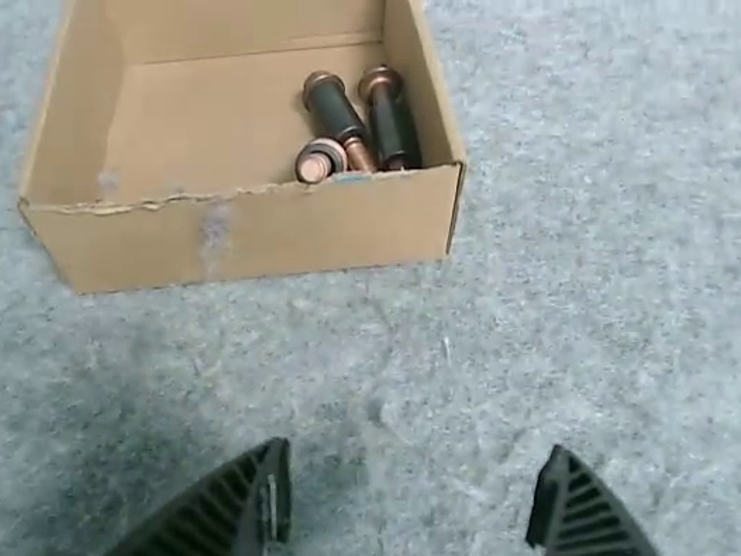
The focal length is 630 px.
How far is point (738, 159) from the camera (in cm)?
27.9
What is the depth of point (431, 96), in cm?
24.0
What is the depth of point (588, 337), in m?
0.231
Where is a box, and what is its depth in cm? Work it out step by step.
Pixel: (237, 234)
Endpoints: (30, 147), (464, 147)
Apparent size = 464 - 30 = 434 px
Physical size ≈ 15.0 cm
Distance = focal length × physical size / apparent size = 630 × 15.0 / 434 = 21.8 cm
